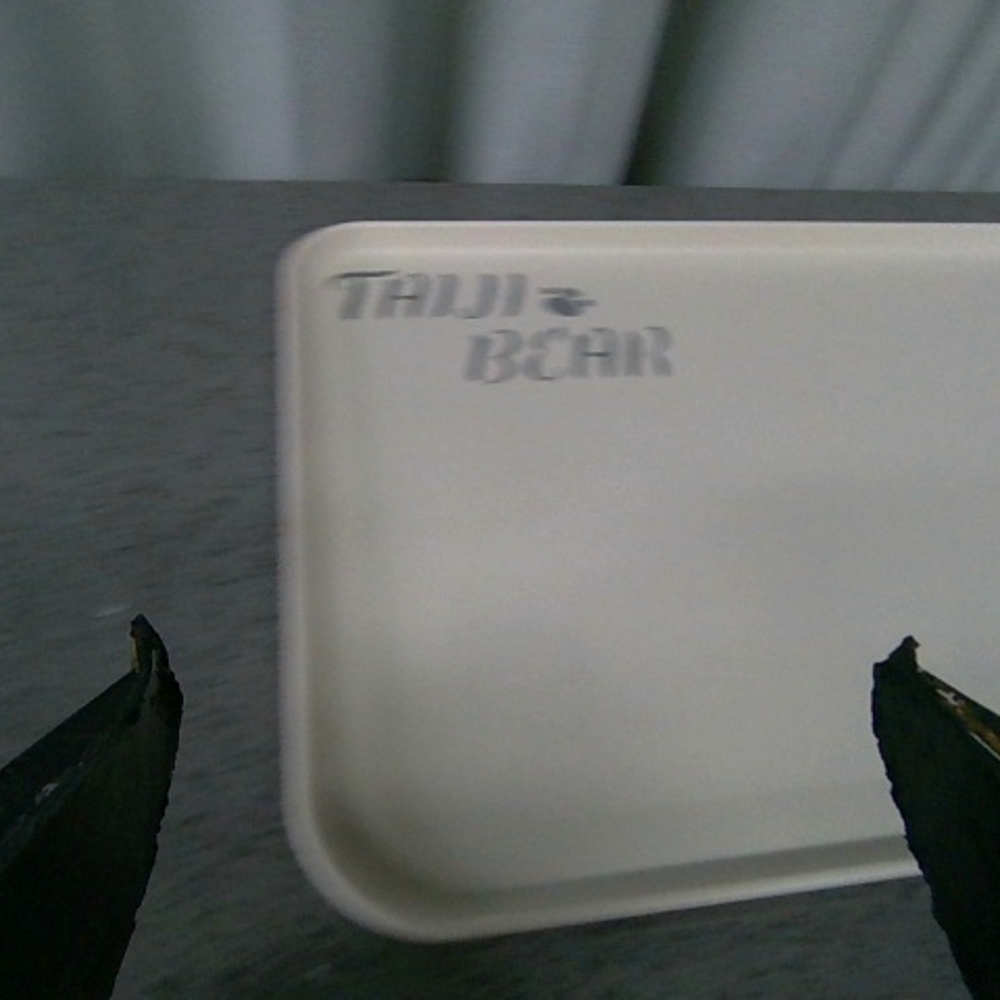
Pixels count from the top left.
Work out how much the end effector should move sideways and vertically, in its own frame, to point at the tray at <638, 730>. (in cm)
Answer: In the end effector's frame, pointing the fingers straight at the tray at <638, 730> calls for a shift of 4 cm to the right and 9 cm down.
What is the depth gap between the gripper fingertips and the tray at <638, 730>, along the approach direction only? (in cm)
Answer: I'd say 9 cm.
